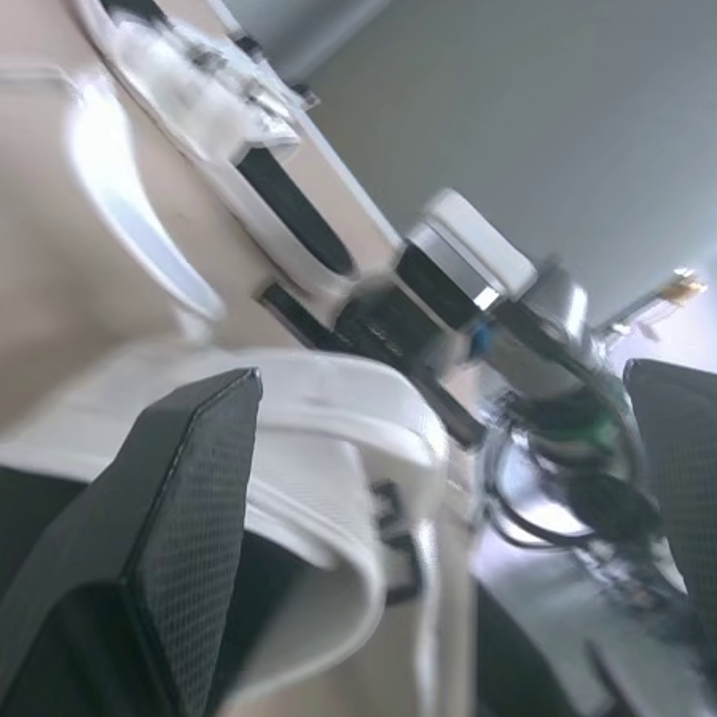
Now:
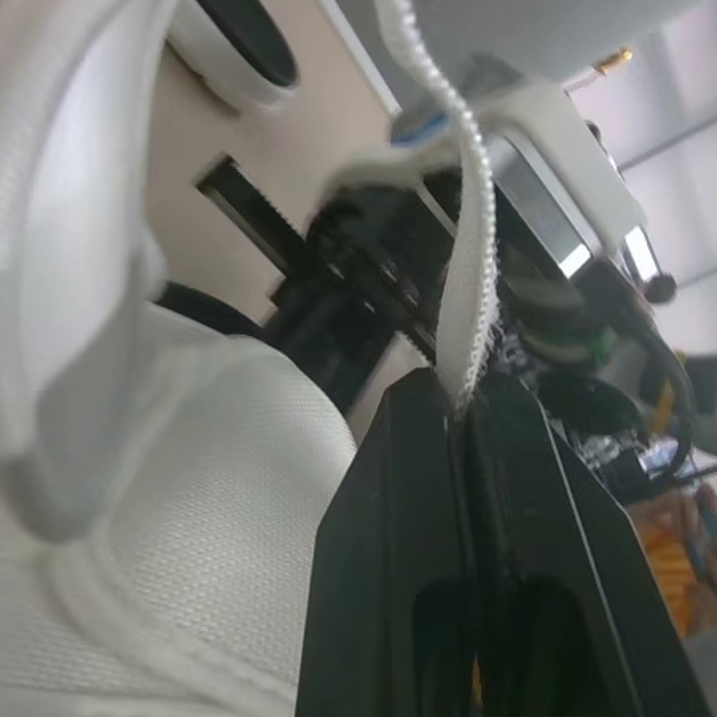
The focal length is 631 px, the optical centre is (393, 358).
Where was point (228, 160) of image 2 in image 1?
[277, 281]
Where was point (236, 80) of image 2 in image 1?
[307, 270]
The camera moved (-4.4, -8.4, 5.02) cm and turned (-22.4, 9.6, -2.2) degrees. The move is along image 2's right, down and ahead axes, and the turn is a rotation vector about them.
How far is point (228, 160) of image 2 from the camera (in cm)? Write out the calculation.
In image 1: (277, 281)
Lens distortion: small
Corrected for the turn = (277, 281) rotated by (22.4, -9.6, 2.2) degrees = (145, -17)
Shift in y = -17 - 160 = -177 px
Pixels from centre = -17 - 358 = -375 px
Depth = (focal length * move down - pixels from centre * move ahead) / shift = (631 * (-8.4) - (-375) * 5.02) / (-177) = (-5300.4 - (-1882.5)) / (-177) = -3417.9 / (-177) = 19.3 cm
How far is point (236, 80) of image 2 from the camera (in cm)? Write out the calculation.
In image 1: (307, 270)
Lens distortion: small
Corrected for the turn = (307, 270) rotated by (22.4, -9.6, 2.2) degrees = (182, -29)
Shift in y = -29 - 80 = -109 px
Pixels from centre = -29 - 358 = -387 px
Depth = (focal length * move down - pixels from centre * move ahead) / shift = (631 * (-8.4) - (-387) * 5.02) / (-109) = (-5300.4 - (-1942.74)) / (-109) = -3357.66 / (-109) = 30.8 cm
